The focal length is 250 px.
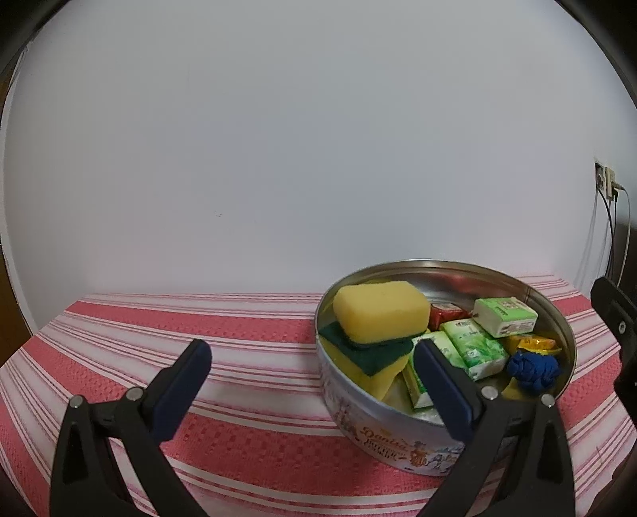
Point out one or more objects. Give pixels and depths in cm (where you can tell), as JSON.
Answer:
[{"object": "yellow sponge", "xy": [380, 310], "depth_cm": 15.7}, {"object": "red-and-white striped cloth", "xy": [247, 350], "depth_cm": 24.0}, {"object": "blue cloth ball", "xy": [534, 367]}, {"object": "red packet", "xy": [447, 312], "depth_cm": 23.5}, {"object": "round cookie tin", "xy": [350, 414], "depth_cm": 12.3}]

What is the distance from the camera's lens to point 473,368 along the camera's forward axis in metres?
0.16

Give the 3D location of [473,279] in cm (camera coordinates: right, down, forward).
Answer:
(20.7, 1.5, 27.0)

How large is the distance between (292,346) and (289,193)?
0.21 meters

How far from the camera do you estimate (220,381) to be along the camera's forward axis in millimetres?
196

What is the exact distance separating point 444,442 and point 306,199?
1.048 feet

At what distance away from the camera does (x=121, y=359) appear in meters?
0.22

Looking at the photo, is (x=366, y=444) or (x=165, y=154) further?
(x=165, y=154)

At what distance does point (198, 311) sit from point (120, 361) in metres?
0.14

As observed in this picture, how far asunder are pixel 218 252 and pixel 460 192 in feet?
1.29

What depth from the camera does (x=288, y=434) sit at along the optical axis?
14.6 cm

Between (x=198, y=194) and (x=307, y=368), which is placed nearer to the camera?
(x=307, y=368)

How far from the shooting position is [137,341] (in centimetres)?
25.3

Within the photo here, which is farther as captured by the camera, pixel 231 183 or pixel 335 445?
pixel 231 183

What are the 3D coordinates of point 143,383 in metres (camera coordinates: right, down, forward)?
(-0.173, 0.118, 0.185)

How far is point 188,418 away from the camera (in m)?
0.15

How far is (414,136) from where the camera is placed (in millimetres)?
294

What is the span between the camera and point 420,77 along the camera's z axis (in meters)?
0.26
